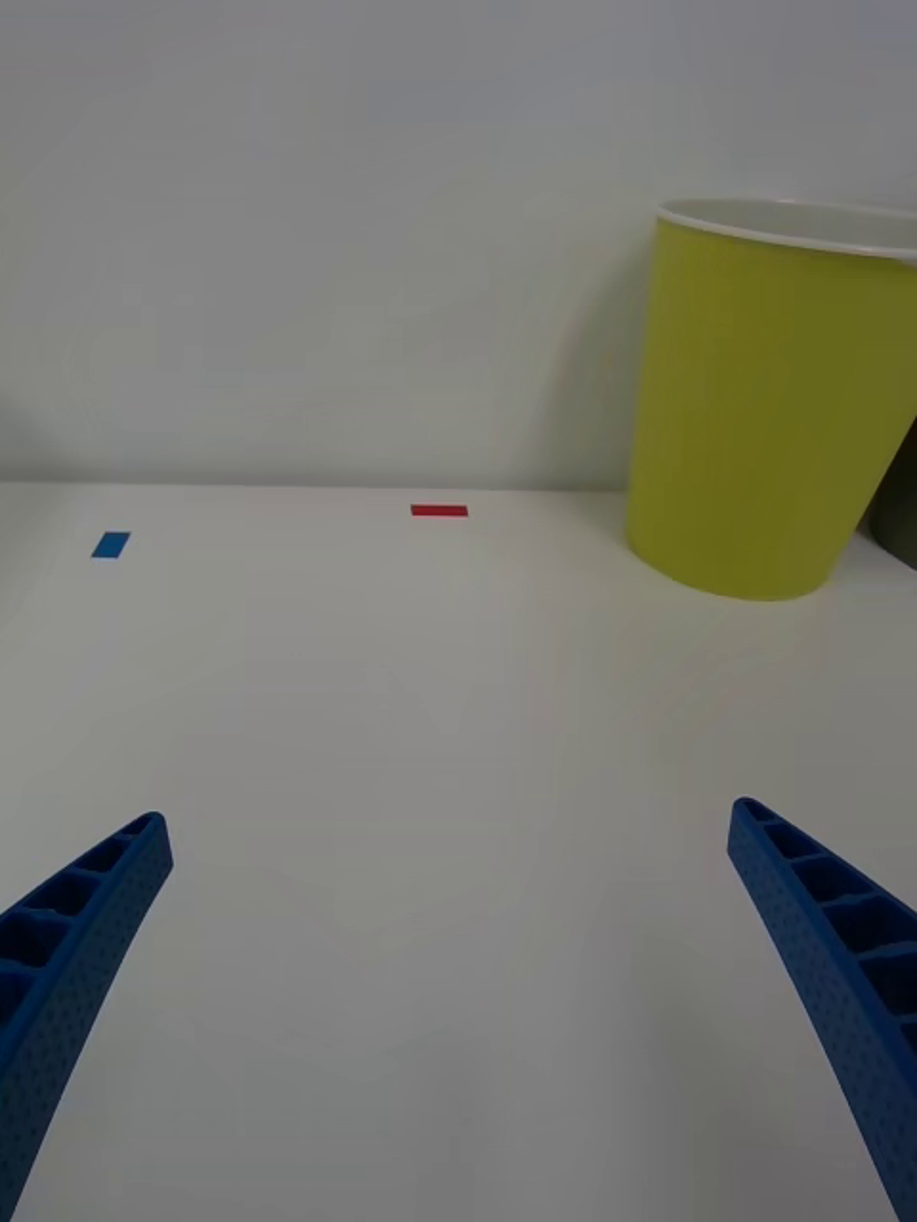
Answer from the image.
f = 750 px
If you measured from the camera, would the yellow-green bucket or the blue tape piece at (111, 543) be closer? the yellow-green bucket
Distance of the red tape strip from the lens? about 0.612 m
